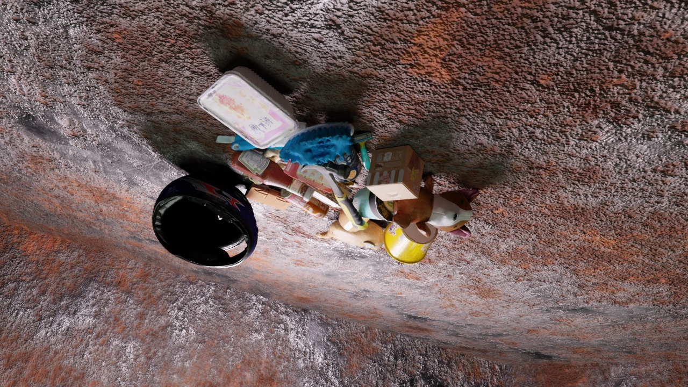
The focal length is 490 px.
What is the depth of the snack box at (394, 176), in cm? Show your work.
Edge pixels: (366, 179), (422, 179)
Physical size ≈ 12.5 cm
Size in pixels = 422 − 366 = 56 px
Depth = focal length × physical size ÷ size in pixels = 490 × 12.5 ÷ 56 = 109.4 cm
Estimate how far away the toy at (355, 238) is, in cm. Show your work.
Edge pixels: (316, 233), (381, 247)
Physical size ≈ 20.5 cm
Size in pixels = √((381 − 316)² + (247 − 233)²) = 66 px
Depth = focal length × physical size ÷ size in pixels = 490 × 20.5 ÷ 66 = 152.2 cm
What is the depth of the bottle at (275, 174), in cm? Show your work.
Edge pixels: (233, 154), (310, 198)
Physical size ≈ 20.9 cm
Size in pixels = √((310 − 233)² + (198 − 154)²) = 89 px
Depth = focal length × physical size ÷ size in pixels = 490 × 20.9 ÷ 89 = 115.1 cm
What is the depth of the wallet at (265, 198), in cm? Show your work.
Edge pixels: (248, 190), (290, 204)
Physical size ≈ 13.4 cm
Size in pixels = √((290 − 248)² + (204 − 190)²) = 44 px
Depth = focal length × physical size ÷ size in pixels = 490 × 13.4 ÷ 44 = 149.2 cm
